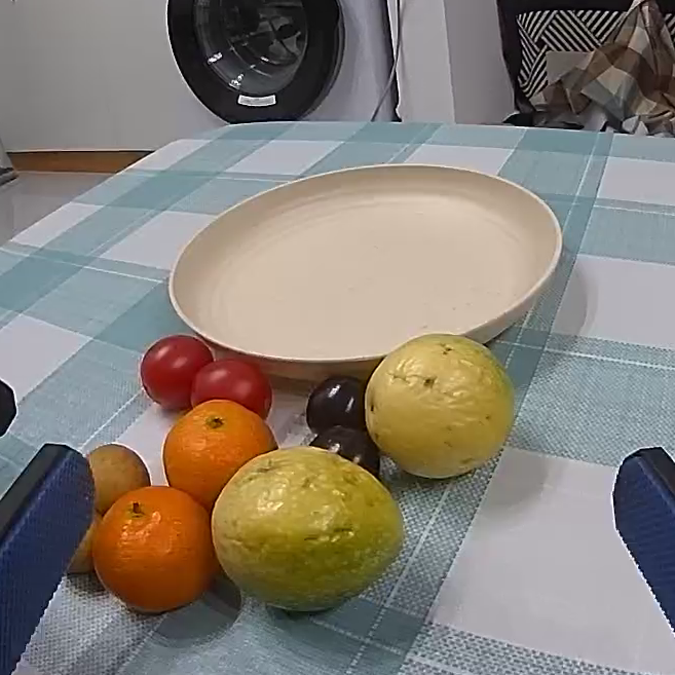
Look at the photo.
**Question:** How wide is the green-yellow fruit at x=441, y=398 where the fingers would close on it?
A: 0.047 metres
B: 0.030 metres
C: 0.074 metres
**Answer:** A

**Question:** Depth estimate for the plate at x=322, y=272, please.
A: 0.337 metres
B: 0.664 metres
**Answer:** A

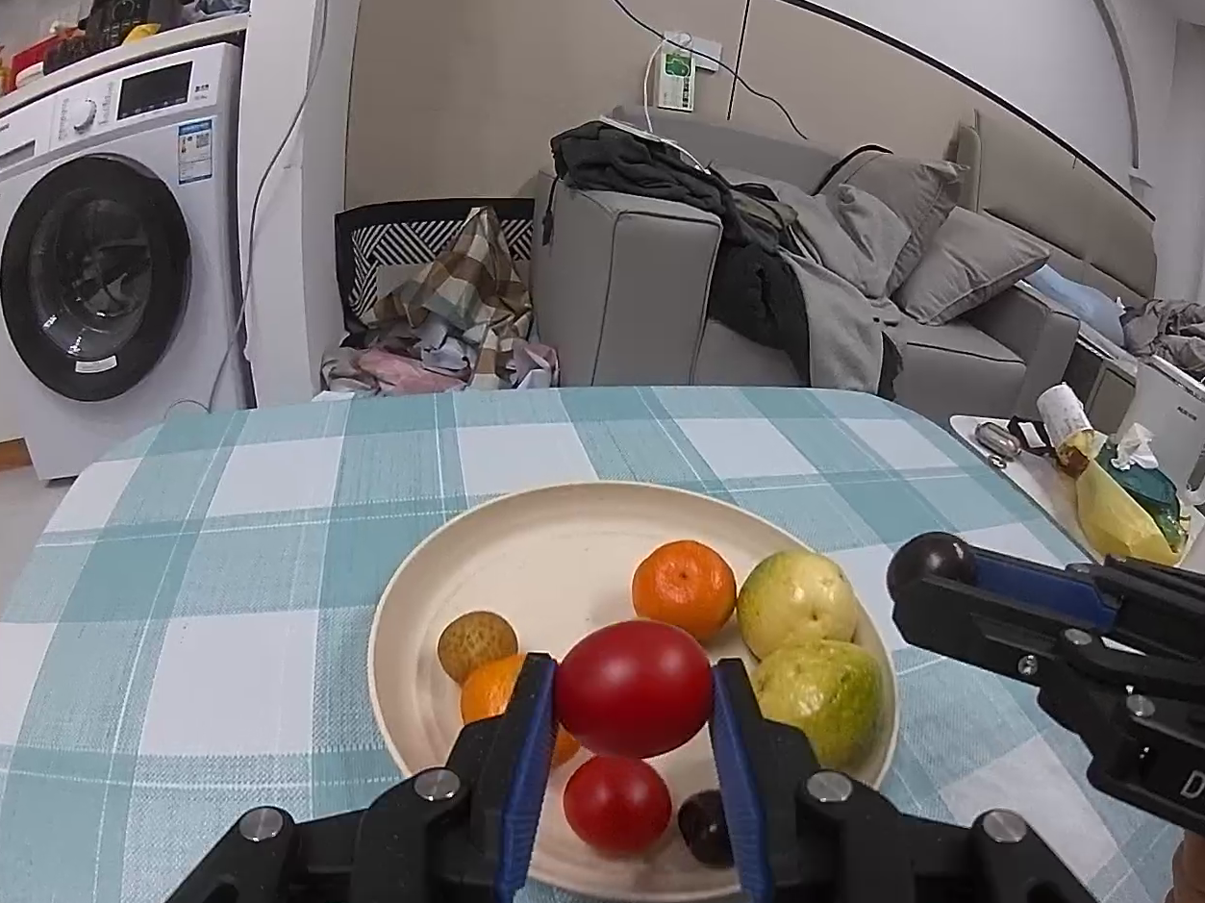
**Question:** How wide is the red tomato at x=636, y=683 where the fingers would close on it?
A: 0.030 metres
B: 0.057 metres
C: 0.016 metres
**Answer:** A

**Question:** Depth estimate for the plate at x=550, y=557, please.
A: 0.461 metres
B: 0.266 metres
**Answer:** B

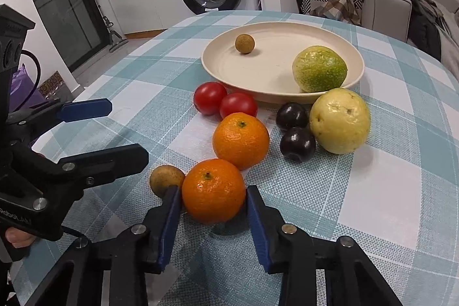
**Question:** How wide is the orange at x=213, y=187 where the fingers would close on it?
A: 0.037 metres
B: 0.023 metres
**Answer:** A

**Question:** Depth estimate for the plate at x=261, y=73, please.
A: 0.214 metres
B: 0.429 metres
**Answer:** A

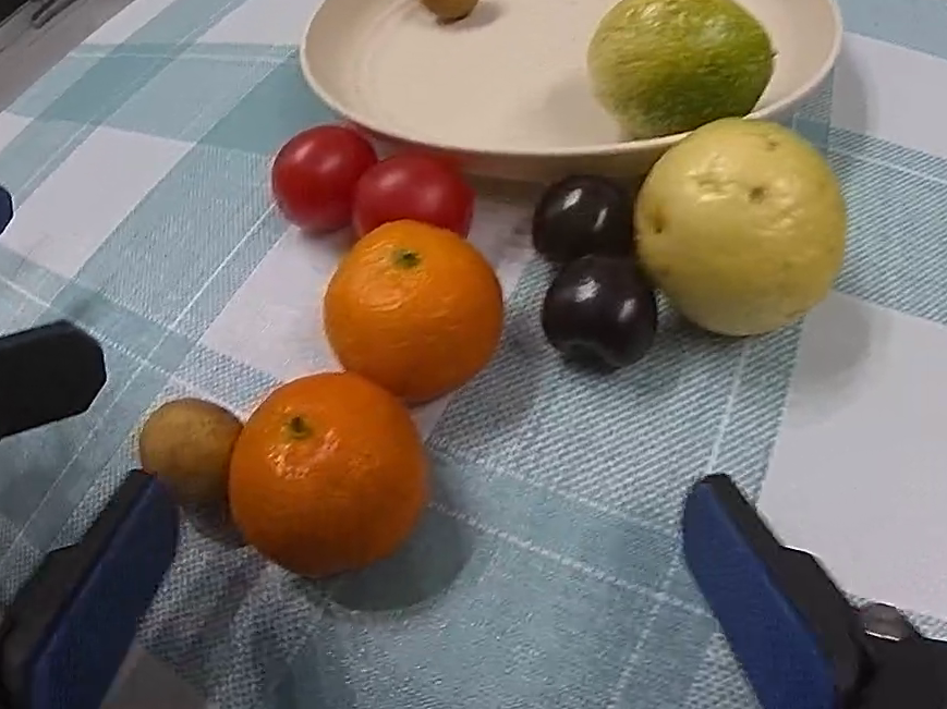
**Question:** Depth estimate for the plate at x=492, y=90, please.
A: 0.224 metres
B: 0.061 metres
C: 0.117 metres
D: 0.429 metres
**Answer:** A

